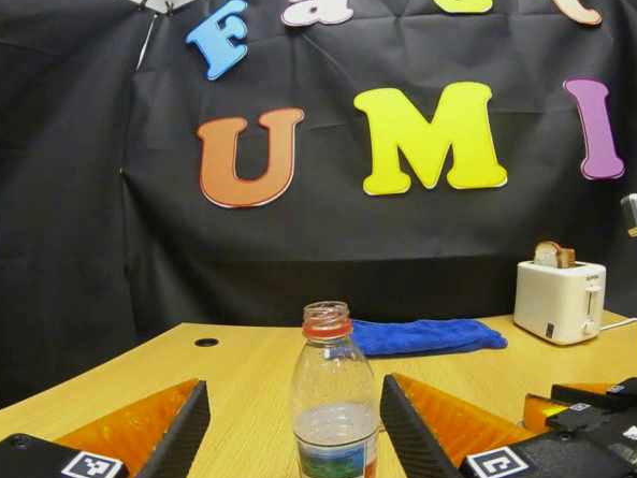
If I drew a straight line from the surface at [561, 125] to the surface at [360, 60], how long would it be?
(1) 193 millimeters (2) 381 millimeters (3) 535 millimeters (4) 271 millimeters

3

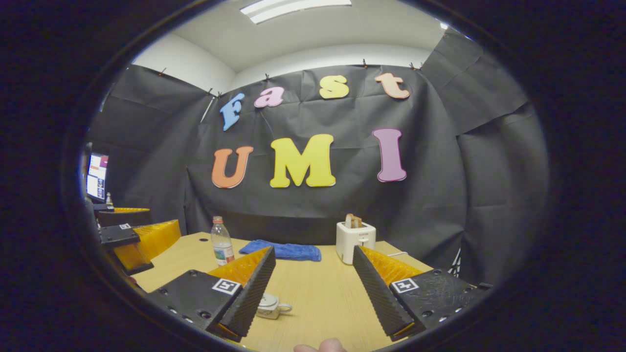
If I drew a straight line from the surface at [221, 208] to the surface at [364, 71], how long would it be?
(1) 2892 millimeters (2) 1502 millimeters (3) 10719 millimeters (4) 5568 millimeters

2

